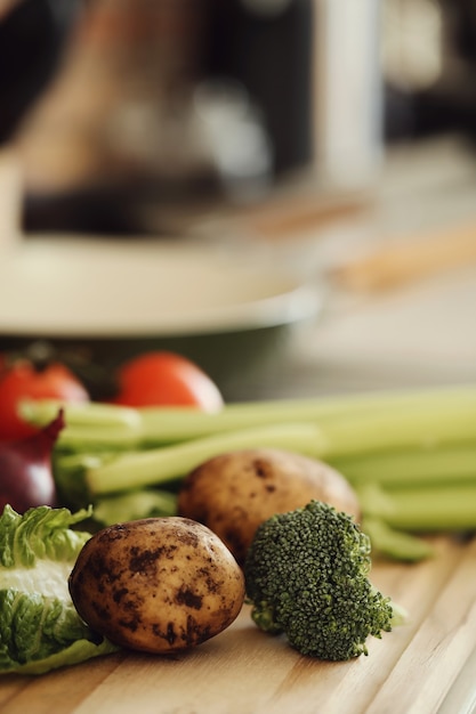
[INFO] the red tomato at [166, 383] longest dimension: 0.054 m
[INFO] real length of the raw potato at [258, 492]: 0.074 m
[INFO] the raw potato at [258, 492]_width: 0.049 m
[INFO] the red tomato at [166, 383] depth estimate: 0.934 m
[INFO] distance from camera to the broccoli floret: 0.716 m
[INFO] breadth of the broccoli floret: 0.055 m
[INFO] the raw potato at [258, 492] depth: 0.779 m
